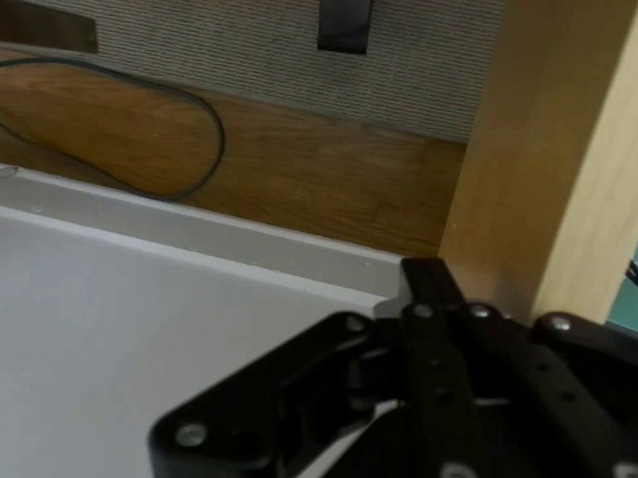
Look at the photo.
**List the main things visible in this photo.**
A black gripper, a pale flat surface with a raised rim, wooden panels, a dark cable and a ribbed grey-brown surface are in view.

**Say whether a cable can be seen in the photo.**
Yes, a dark one.

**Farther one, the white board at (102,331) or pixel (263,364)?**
the white board at (102,331)

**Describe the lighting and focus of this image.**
The lighting is fairly dim and the picture is slightly soft, with the gripper in the foreground looking dark and a bit blurry.

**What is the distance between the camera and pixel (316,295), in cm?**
approx. 72.3 centimeters

